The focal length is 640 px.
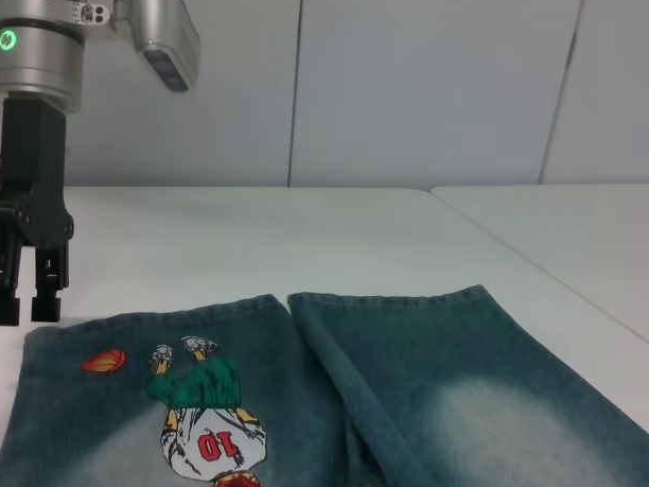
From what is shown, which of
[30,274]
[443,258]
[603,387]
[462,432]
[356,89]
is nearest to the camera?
[462,432]

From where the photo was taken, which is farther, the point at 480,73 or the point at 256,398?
the point at 480,73

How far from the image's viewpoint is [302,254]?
0.65 metres

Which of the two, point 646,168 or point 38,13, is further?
point 646,168

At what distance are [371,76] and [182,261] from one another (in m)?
0.38

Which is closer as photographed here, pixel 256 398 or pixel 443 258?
pixel 256 398

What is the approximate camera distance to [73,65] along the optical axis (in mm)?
446

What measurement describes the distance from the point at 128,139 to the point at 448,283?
16.82 inches

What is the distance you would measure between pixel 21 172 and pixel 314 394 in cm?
23.8

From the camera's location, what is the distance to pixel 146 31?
43.7 centimetres

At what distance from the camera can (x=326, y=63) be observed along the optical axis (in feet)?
2.65

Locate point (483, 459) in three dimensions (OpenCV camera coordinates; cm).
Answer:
(9.4, 12.8, 38.2)

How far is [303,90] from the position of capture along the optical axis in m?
0.82

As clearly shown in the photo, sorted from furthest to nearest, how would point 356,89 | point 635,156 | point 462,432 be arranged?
point 635,156 > point 356,89 > point 462,432

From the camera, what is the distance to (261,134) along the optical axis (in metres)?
0.83

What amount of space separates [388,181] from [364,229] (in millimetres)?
191

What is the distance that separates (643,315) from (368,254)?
0.26 metres

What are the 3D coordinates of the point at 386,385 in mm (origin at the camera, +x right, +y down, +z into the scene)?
(42, 97, 440)

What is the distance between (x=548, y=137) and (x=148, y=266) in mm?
635

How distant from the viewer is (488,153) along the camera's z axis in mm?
935

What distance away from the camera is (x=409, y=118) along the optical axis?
87.5 centimetres

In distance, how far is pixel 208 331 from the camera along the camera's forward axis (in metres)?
0.49

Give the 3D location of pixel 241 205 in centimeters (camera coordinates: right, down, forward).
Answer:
(-10.1, -4.6, 77.7)
